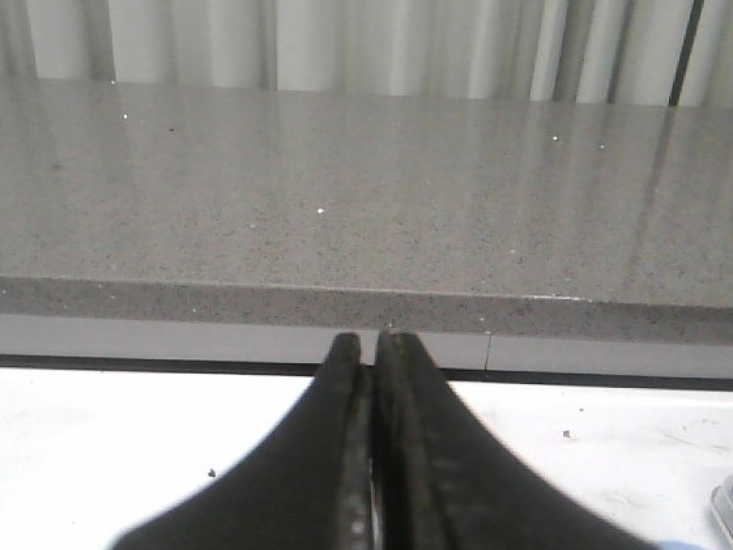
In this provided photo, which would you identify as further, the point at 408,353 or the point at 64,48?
the point at 64,48

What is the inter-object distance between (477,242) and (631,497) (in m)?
0.250

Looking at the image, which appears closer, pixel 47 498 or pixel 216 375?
pixel 47 498

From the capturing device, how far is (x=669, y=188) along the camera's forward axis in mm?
740

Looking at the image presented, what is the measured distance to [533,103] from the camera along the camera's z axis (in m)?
1.051

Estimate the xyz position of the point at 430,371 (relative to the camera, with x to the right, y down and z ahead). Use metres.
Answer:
(0.010, 0.016, 0.105)

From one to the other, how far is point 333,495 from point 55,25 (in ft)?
3.865

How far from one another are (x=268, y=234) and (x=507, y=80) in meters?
0.643

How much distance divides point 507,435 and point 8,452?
1.256ft

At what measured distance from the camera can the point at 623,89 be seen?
107.3 centimetres

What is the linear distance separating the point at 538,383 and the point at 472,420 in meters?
0.515

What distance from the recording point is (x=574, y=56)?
105.1 cm

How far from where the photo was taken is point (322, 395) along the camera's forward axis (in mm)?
100

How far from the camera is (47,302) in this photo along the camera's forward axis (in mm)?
549

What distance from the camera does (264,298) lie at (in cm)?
53.9

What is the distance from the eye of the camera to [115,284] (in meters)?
0.537

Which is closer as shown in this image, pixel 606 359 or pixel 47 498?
pixel 47 498

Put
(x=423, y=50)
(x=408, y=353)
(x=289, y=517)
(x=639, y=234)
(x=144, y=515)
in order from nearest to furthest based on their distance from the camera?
(x=289, y=517) → (x=408, y=353) → (x=144, y=515) → (x=639, y=234) → (x=423, y=50)

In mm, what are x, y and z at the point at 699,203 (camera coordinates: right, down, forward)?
(369, -80, 704)

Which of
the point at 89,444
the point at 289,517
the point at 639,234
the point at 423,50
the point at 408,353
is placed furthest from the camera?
the point at 423,50

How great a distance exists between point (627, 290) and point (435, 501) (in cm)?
51.7

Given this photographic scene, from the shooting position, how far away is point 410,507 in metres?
0.075

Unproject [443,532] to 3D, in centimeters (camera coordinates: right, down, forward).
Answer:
(0.8, 2.5, 6.5)
